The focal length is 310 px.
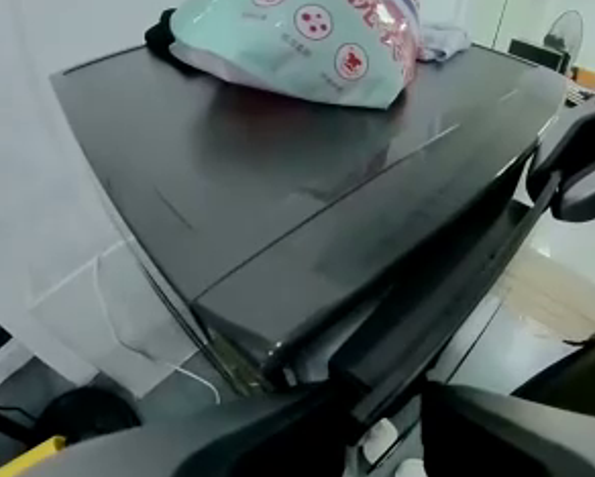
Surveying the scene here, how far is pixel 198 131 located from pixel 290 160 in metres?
0.065

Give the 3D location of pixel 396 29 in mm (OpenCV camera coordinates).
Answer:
(63, -150, 185)

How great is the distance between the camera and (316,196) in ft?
0.439

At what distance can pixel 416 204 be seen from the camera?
131 mm

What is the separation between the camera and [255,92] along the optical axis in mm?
224

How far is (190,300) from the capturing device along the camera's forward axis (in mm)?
113

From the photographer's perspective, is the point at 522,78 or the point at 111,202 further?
the point at 522,78

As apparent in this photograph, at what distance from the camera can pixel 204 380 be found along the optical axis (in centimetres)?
89.0

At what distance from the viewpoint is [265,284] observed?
0.102 m

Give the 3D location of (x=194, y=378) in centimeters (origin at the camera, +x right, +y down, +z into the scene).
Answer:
(-31.9, 41.2, 89.2)

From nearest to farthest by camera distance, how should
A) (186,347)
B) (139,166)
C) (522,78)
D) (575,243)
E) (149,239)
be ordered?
(149,239) < (139,166) < (522,78) < (186,347) < (575,243)

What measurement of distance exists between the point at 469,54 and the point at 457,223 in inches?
15.81

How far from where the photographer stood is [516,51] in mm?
1545

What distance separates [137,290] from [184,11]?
2.126 ft

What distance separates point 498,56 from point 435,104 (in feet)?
1.089

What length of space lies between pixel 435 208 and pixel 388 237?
30 mm

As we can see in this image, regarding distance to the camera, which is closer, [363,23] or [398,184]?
[398,184]

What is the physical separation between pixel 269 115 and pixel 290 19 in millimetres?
60

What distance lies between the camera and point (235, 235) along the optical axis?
119 mm

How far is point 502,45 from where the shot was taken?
2800 millimetres

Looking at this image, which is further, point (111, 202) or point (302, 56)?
point (302, 56)

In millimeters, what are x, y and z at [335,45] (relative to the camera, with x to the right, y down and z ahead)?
(18, -116, 167)

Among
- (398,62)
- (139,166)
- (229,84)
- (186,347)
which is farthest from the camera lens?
(186,347)
